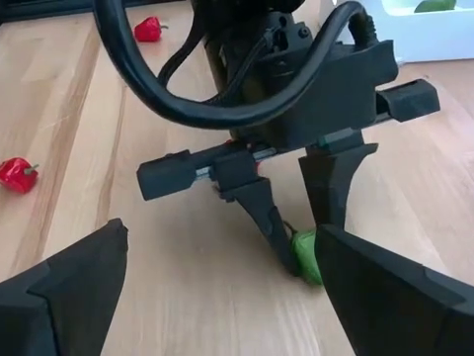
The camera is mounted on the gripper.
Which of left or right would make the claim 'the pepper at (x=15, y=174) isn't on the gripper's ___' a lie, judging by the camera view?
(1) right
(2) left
2
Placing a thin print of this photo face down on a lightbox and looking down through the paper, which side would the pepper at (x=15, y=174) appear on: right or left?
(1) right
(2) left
1
